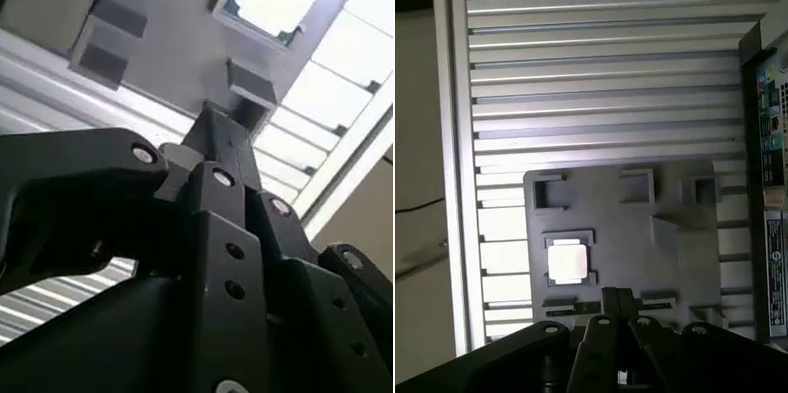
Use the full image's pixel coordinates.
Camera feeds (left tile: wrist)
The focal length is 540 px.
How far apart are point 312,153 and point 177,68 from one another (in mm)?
123

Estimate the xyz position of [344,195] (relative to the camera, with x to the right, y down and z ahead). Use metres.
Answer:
(0.117, -0.001, 0.423)

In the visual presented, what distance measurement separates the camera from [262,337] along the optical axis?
0.248ft

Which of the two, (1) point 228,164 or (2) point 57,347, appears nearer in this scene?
(2) point 57,347

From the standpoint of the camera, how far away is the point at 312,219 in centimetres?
43.8

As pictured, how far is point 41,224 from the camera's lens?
94 mm

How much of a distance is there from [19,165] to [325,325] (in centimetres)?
5.5

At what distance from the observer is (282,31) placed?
331 millimetres

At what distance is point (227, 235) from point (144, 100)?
29.9cm

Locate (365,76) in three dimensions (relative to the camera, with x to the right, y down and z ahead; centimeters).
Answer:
(11.7, -8.4, 36.6)

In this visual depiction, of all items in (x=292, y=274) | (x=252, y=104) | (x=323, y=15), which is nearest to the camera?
(x=292, y=274)

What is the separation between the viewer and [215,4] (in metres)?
0.331

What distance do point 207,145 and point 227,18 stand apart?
0.207 metres

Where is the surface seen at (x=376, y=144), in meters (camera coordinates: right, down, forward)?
(0.134, -0.039, 0.395)

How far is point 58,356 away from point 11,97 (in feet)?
1.133

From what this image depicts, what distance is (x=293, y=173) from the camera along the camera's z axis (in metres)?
0.414

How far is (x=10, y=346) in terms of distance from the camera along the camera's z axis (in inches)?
2.62

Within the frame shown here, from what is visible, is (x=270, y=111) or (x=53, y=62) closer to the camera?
(x=270, y=111)

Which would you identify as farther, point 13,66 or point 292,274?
point 13,66

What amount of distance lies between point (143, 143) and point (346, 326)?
2.15 inches

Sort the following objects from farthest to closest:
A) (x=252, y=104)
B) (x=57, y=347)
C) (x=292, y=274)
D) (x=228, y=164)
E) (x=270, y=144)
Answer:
(x=270, y=144)
(x=252, y=104)
(x=228, y=164)
(x=292, y=274)
(x=57, y=347)

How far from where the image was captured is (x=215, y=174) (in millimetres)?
119

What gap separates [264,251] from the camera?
110 millimetres
